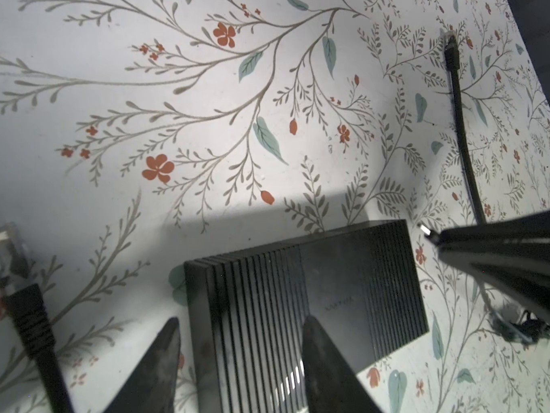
Compute the distance from the fingertips to the ribbed black switch box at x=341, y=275.
The distance separating the ribbed black switch box from the fingertips is 7.2 cm.
